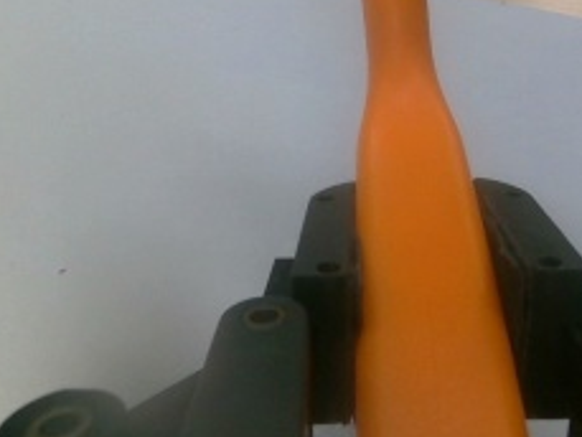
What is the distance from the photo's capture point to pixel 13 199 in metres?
0.20

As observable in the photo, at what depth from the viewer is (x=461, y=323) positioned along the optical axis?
7.8cm

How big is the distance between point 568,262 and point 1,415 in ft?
0.45

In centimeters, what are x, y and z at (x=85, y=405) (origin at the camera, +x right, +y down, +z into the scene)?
(-2.2, 2.0, 6.5)

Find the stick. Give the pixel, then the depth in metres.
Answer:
(425, 273), 0.085 metres

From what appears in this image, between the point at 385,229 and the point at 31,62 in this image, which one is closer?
the point at 385,229

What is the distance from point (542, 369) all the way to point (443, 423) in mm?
18

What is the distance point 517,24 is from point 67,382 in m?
0.25

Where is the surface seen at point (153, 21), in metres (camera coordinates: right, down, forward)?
(-0.065, -0.095, 0.272)

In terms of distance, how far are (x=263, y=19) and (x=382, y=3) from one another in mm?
138

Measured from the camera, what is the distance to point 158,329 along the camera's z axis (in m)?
0.16

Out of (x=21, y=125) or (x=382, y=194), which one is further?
(x=21, y=125)

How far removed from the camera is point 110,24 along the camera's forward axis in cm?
27.1

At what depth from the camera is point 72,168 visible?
0.20 metres

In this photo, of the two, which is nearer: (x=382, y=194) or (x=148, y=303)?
(x=382, y=194)

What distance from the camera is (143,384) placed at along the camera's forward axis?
149mm

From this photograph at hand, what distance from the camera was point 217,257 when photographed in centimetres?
17.6

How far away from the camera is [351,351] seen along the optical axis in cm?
8.1
